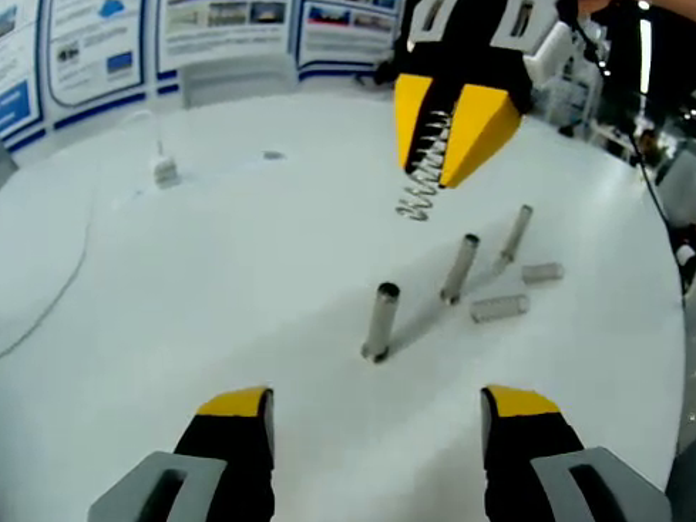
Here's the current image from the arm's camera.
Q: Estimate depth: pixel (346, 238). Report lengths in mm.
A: around 278mm
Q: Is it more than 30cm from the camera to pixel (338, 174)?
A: yep
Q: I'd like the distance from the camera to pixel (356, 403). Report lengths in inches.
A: around 6.2in
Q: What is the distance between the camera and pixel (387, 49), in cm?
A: around 216.2cm
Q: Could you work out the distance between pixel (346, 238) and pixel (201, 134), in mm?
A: around 447mm
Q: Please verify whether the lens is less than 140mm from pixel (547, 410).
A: yep
